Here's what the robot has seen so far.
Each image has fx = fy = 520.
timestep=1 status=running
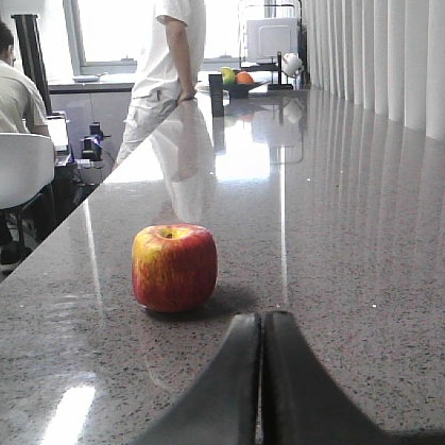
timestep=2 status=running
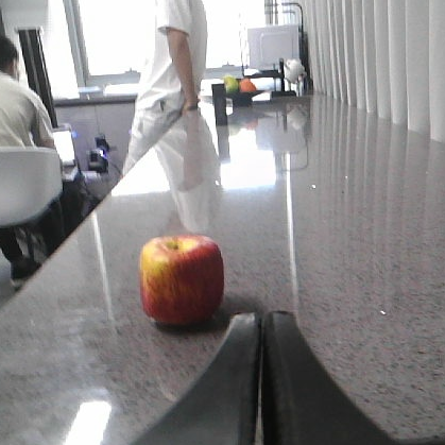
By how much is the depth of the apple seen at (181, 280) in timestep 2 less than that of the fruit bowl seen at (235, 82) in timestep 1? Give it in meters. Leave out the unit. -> 1.99
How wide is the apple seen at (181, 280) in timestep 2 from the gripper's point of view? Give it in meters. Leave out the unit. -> 0.06
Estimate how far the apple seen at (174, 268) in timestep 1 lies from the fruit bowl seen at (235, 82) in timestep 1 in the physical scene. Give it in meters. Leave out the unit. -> 2.10
